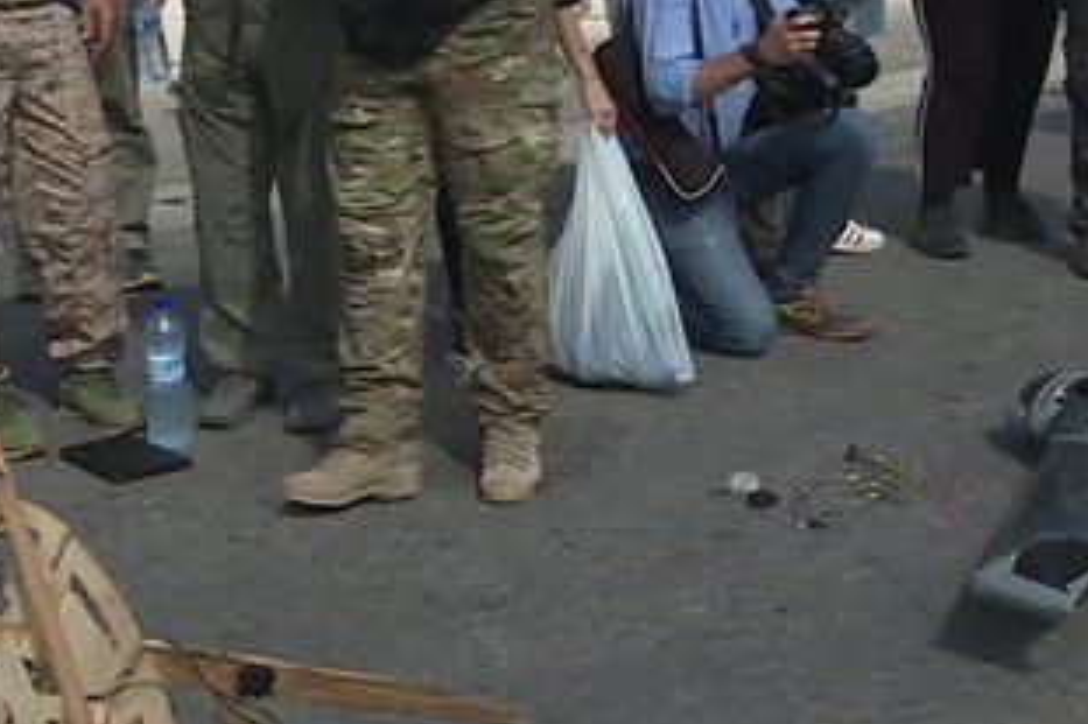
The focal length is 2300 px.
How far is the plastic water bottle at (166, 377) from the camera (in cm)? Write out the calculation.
Edges: (165, 293), (172, 456)
Actual span ≈ 37.9 cm
Span in pixels = √((172 - 165)² + (456 - 293)²) = 163 px
Distance from the camera = focal length · actual span / span in pixels = 2300 · 37.9 / 163 = 534.8 cm
